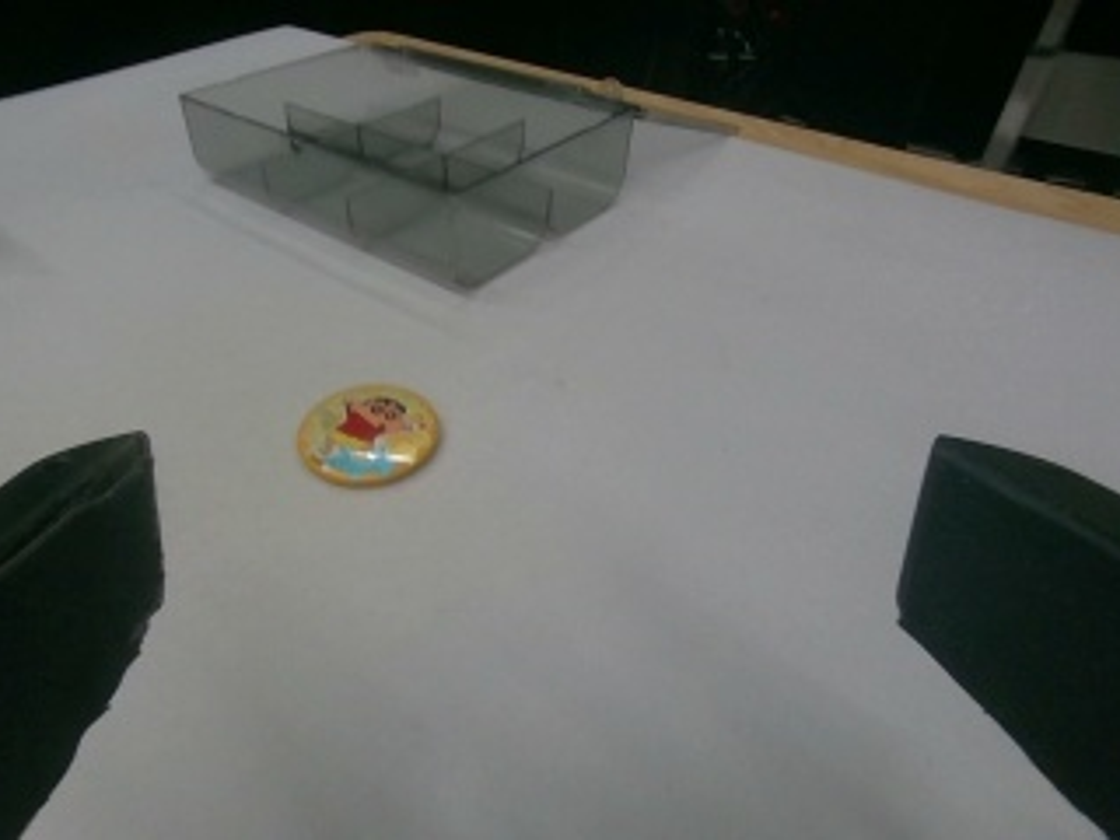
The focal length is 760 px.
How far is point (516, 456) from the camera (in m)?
0.23
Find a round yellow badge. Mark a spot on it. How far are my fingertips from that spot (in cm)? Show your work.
Where the fingertips would meet: pixel (510, 463), depth ≈ 11.2 cm
Round yellow badge: pixel (372, 428), depth ≈ 23.7 cm
Forward = object depth - fingertip depth = 23.7 - 11.2 = 12.5 cm
Right of the fingertips ≈ -3.3 cm
Down from the fingertips ≈ -0.4 cm
Straight-line distance = √(forward² + right² + down²) = √(12.5² + (-3.3)² + (-0.4)²) = 12.9 cm
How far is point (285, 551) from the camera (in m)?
0.21
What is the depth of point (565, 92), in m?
0.36
